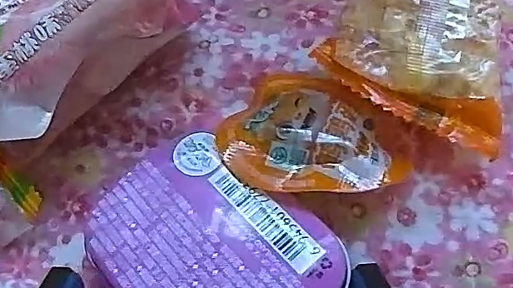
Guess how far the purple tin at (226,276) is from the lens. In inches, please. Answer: 4.3 in
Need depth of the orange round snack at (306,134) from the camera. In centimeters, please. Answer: 11.9 cm
